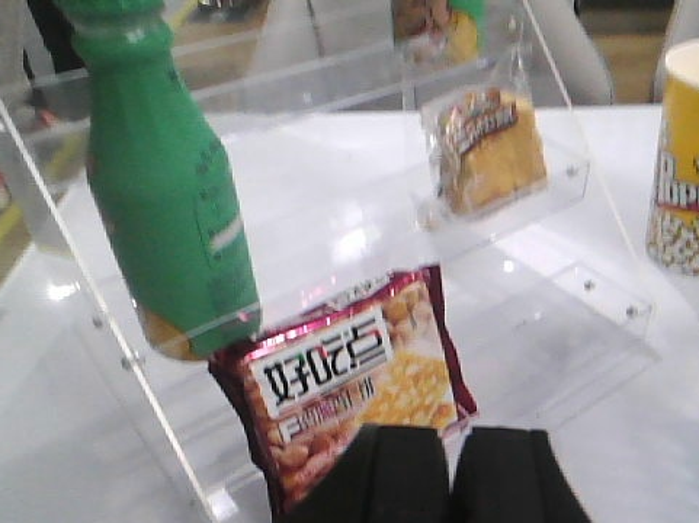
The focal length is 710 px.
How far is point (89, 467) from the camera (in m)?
0.466
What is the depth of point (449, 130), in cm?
46.4
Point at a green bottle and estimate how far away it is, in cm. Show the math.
Pixel: (160, 180)
Opposite edges: (94, 191), (225, 148)
Apparent size = √((225 − 94)² + (191 − 148)²) = 138 px
True size ≈ 6.2 cm
Distance = focal length × true size ÷ apparent size = 710 × 6.2 ÷ 138 = 31.9 cm
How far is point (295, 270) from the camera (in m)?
0.633
